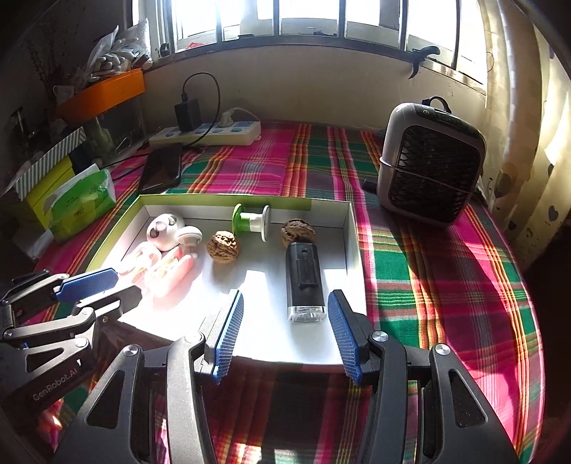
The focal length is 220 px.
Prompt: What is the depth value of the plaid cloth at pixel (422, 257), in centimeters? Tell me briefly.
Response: Estimated at 19.7 centimetres.

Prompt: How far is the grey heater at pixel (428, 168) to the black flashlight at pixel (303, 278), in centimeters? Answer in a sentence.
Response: I'd say 16.9 centimetres.

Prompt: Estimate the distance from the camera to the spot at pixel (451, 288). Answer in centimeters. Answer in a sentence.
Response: It's roughly 17.0 centimetres from the lens.

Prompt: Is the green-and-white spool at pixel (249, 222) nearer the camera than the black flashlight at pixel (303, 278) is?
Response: No.

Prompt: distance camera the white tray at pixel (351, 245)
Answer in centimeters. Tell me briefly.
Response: Close to 18.1 centimetres.

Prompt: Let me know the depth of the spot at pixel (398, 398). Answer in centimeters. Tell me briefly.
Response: 4.5 centimetres.

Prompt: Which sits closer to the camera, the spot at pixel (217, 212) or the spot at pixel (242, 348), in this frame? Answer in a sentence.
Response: The spot at pixel (242, 348) is closer to the camera.

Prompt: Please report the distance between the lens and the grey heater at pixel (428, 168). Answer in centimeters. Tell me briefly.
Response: Maybe 18.1 centimetres.

